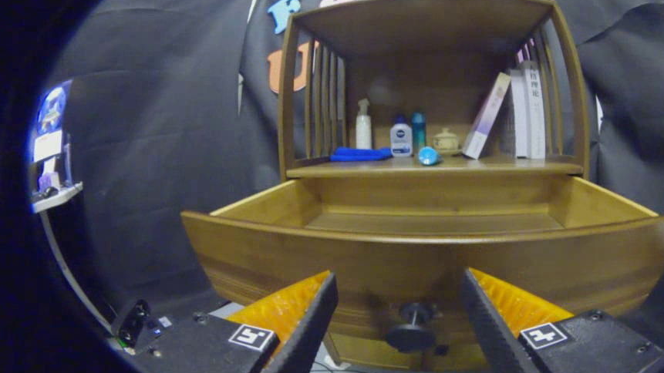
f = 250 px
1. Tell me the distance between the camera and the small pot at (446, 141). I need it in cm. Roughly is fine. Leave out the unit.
57
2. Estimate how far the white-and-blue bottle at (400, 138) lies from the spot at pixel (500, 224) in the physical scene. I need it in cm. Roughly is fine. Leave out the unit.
39
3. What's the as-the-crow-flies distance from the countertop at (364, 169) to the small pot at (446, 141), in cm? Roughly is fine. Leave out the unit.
30
